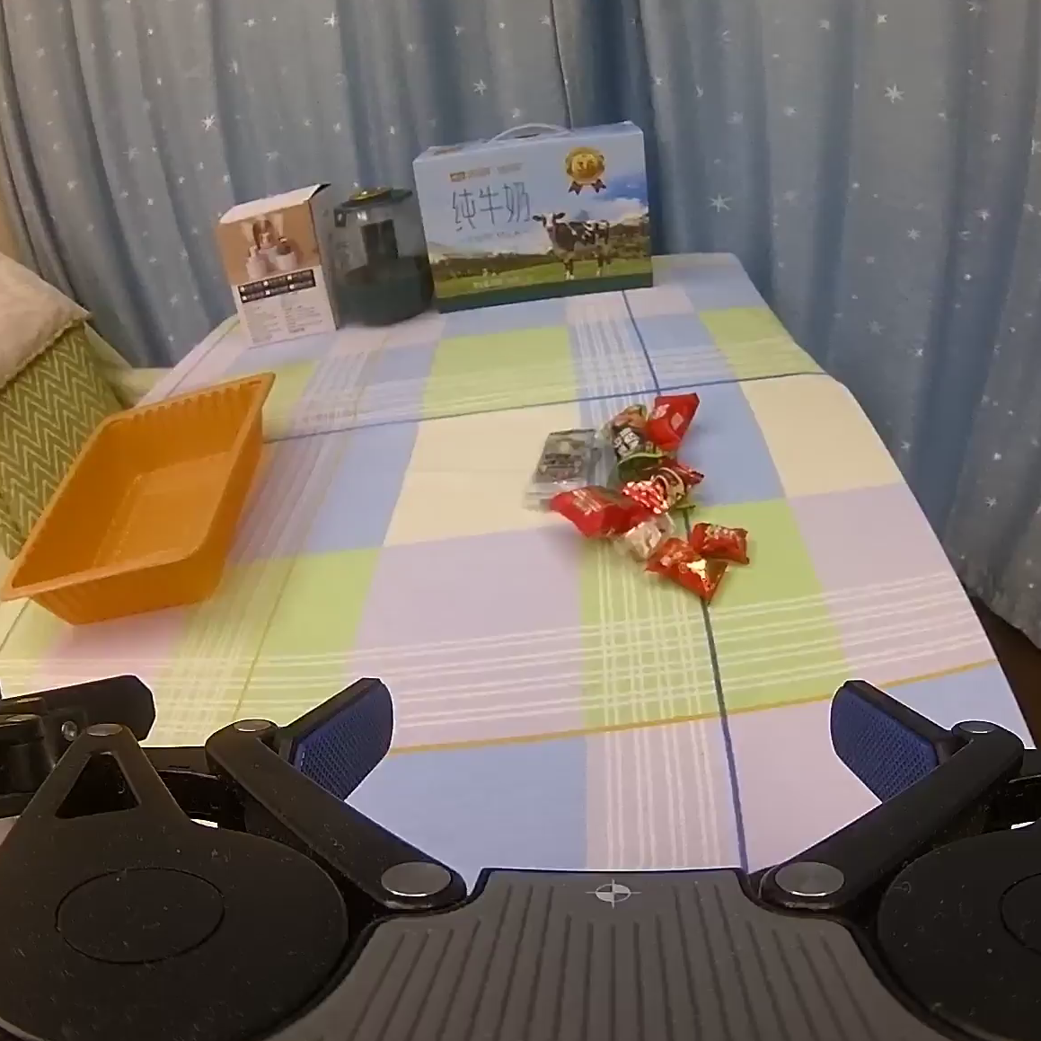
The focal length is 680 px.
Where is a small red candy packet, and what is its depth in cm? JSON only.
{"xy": [601, 513], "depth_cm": 42.9}
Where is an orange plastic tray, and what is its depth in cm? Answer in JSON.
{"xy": [136, 529], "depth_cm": 51.3}
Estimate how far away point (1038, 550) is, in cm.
113.7
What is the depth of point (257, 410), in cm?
52.5
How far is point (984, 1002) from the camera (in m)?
0.036
